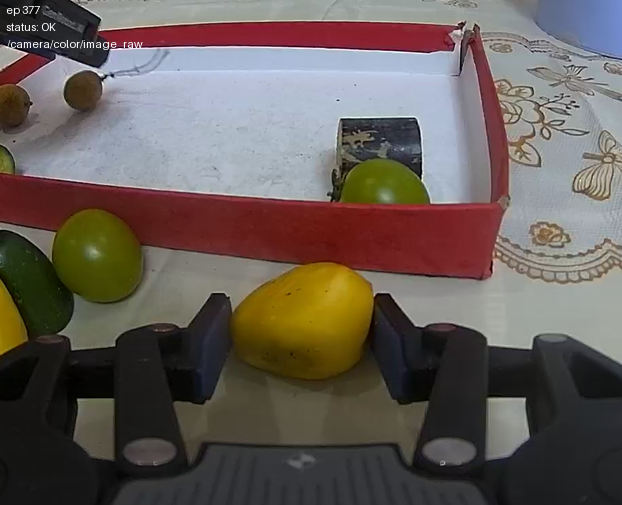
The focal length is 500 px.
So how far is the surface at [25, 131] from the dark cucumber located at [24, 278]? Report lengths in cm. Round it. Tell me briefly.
Close to 19 centimeters.
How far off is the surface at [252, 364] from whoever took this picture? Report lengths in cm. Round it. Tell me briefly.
Looks like 15 centimeters.
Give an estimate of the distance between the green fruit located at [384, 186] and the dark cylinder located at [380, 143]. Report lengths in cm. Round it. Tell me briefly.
Close to 3 centimeters.
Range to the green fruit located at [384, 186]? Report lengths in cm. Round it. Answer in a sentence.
I'd say 18 centimeters.
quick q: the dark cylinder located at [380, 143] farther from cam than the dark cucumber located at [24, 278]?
yes
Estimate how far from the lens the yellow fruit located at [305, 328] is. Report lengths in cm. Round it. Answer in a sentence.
The yellow fruit located at [305, 328] sits about 13 centimeters away.
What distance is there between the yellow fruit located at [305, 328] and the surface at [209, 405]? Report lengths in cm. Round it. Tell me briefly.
About 5 centimeters.
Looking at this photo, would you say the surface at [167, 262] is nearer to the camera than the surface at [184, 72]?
yes
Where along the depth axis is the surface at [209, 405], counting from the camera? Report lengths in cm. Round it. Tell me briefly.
15 centimeters from the camera.
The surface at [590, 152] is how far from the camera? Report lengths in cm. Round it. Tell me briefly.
24 centimeters from the camera.
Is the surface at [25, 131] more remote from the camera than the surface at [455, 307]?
yes
